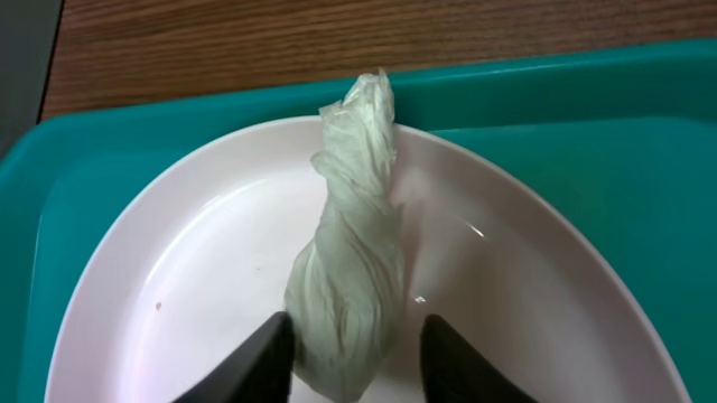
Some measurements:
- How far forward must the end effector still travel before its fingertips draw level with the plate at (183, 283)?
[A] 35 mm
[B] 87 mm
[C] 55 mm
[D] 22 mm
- A
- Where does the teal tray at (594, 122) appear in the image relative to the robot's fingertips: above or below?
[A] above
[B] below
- A
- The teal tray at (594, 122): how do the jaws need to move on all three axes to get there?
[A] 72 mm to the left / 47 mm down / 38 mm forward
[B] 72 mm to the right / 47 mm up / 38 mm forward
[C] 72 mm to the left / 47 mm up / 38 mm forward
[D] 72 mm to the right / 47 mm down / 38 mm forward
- B
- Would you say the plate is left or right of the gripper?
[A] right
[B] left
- B
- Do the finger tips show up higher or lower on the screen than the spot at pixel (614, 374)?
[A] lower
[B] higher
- B
